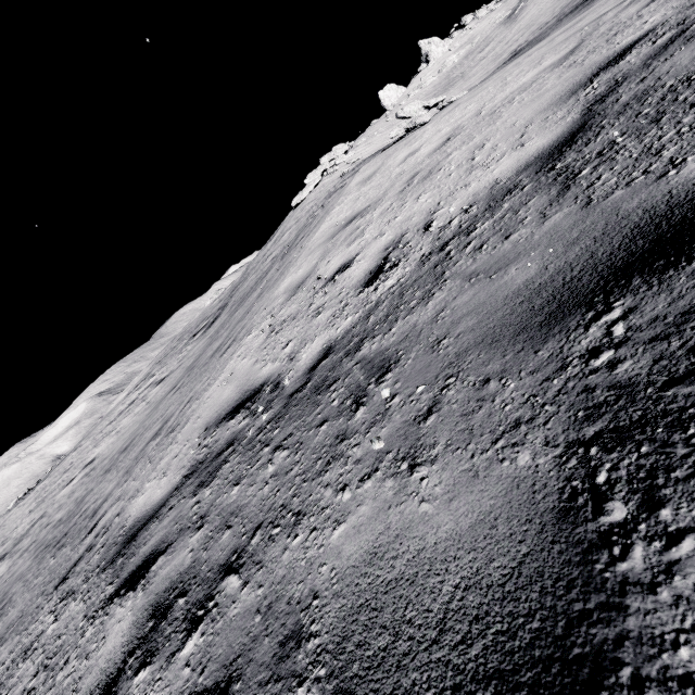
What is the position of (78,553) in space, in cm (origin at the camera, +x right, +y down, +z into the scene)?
(-398, 305, 514)

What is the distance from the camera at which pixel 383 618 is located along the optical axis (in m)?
0.99

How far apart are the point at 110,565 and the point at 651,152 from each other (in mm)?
5416

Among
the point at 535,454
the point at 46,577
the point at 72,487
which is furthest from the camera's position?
the point at 72,487

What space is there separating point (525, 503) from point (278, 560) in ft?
3.69

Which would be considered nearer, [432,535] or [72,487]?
[432,535]

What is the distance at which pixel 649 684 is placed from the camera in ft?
1.89

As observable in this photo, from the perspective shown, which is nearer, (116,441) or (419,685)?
(419,685)

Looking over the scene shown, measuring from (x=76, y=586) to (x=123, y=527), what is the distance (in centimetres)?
70

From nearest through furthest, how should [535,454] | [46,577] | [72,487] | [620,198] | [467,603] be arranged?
[467,603] → [535,454] → [620,198] → [46,577] → [72,487]

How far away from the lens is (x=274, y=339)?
5.07 meters

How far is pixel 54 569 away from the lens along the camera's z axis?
5.82 m

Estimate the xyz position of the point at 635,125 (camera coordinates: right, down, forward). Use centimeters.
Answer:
(195, -150, 235)

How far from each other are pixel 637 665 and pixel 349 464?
1.23 meters

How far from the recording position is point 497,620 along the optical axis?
79cm

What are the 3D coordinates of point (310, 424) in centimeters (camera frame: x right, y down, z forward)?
(-27, 55, 250)

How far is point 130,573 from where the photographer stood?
9.29ft

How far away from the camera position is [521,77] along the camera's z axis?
6.54 meters

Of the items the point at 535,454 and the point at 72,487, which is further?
the point at 72,487

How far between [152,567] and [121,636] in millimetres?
503

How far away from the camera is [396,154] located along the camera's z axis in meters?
8.31

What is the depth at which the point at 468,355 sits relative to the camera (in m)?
1.70

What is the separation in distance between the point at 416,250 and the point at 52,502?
61.5 ft
